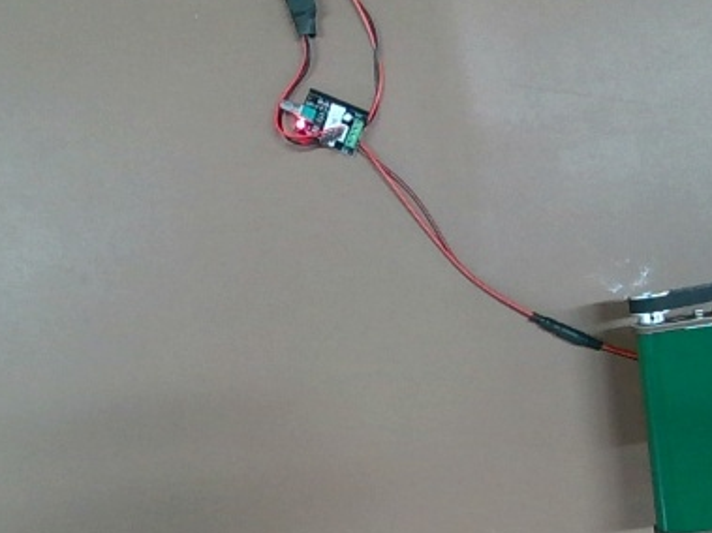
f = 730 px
Between pixel column 316, row 301 and pixel column 108, row 44, what's the distance, in millimeters?
253
Between pixel column 322, row 209 and pixel column 342, row 517, what's the distance, in millimeters?
251
Between pixel column 346, row 376 and pixel column 643, row 456, what's the distance, in millimeters?
248
What is the depth value of pixel column 316, row 301, in millimeters?
579
Camera distance of pixel column 643, row 456, in millimeters?
567
What's the depth to pixel column 342, row 517, in millimeters?
584
Need depth of pixel column 108, row 44 from the camera. Give it in millimeters.
580
In this picture, how far from the camera is pixel column 346, row 376, in millimeters?
580
